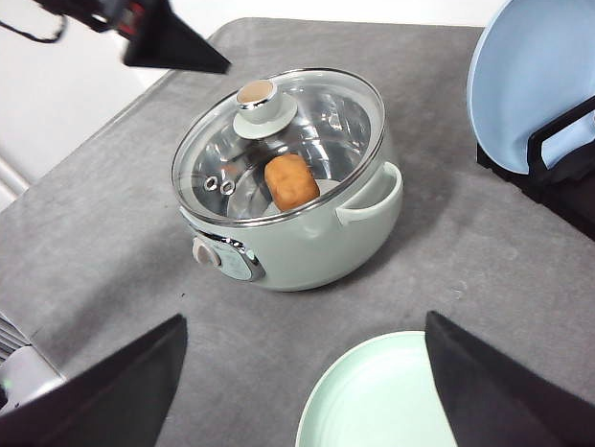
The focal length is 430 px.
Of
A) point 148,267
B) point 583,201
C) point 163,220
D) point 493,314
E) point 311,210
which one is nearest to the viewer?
point 311,210

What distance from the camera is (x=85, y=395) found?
8.1cm

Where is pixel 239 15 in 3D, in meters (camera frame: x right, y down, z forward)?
(-0.140, -0.500, 1.051)

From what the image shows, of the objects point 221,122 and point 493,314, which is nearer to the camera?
point 493,314

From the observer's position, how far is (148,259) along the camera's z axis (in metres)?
0.606

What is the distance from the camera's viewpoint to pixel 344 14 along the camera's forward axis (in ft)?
2.865

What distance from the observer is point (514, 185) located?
49.7 cm

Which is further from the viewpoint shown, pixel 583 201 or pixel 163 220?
pixel 163 220

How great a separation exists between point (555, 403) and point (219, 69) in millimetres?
387

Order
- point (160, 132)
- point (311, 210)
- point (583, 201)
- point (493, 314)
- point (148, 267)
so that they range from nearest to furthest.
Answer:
point (311, 210), point (493, 314), point (583, 201), point (148, 267), point (160, 132)

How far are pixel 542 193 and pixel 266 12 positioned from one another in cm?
77.2

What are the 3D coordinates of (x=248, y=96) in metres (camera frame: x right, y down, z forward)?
(-0.048, -0.125, 0.429)

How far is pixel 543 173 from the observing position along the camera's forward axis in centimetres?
45.9

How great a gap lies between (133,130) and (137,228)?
28.0 cm

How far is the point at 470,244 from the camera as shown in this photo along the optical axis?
0.466 metres

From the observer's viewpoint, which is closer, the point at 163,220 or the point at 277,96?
the point at 277,96

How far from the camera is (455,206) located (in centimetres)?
50.4

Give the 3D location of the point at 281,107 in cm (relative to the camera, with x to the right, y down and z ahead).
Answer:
(-1.6, -11.7, 43.8)

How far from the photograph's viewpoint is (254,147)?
533 millimetres

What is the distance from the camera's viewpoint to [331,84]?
0.503 meters

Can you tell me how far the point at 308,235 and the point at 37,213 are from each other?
0.589m

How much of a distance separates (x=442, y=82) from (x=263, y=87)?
34.9 centimetres

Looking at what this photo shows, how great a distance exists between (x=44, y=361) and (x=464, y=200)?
546mm
